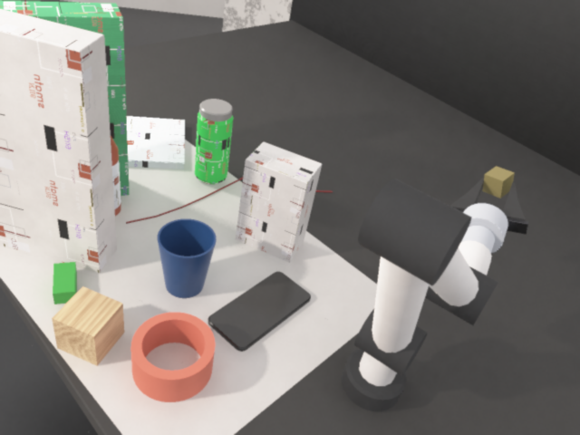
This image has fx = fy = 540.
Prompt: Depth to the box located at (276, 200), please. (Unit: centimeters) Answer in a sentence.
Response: The camera is 81.0 centimetres from the box located at (276, 200).

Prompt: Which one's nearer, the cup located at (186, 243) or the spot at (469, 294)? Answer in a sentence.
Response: I'd say the spot at (469, 294).

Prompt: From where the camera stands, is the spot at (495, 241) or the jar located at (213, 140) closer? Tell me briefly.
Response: Going with the spot at (495, 241).

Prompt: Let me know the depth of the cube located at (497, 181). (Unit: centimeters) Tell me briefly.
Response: Roughly 81.5 centimetres.

